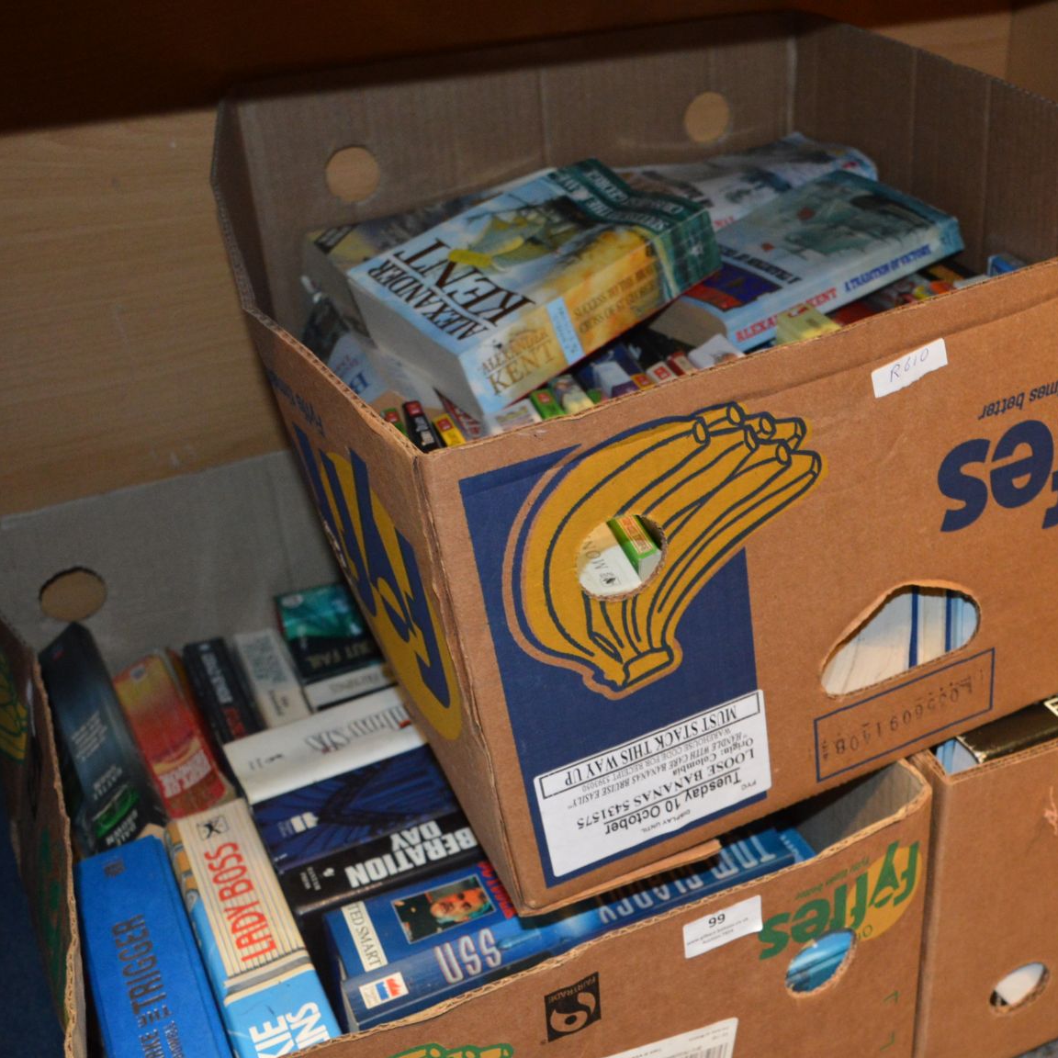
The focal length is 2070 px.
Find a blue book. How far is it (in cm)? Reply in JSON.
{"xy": [493, 935], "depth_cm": 110.9}
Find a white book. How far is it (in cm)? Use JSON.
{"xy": [321, 745], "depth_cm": 126.5}
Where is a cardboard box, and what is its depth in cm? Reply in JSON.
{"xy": [828, 422], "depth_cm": 96.9}
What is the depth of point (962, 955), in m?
1.189
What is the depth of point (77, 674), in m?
1.318
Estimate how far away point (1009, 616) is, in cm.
108.6
